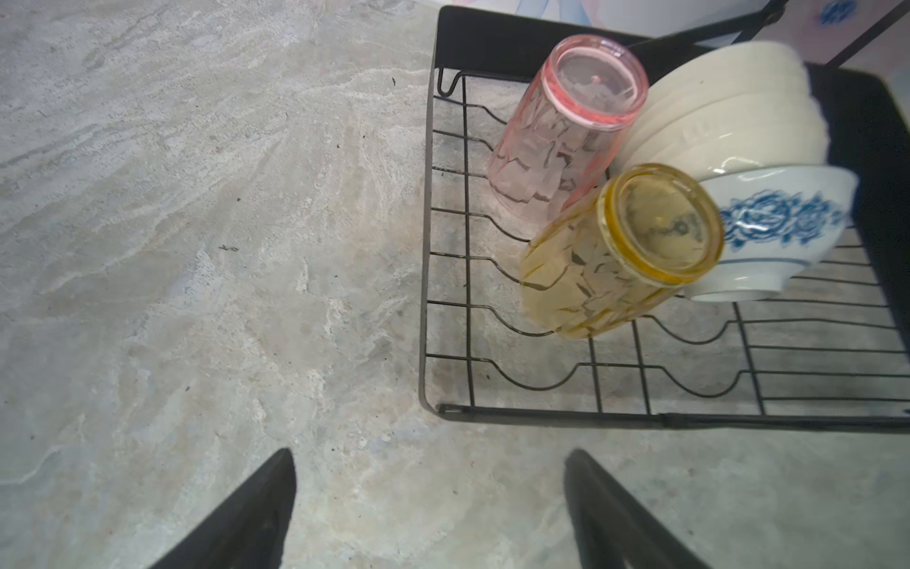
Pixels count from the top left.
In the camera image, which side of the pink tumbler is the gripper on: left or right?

Left.

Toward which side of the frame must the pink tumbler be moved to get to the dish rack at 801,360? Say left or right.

Right.

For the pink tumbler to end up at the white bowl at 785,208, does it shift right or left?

Right.

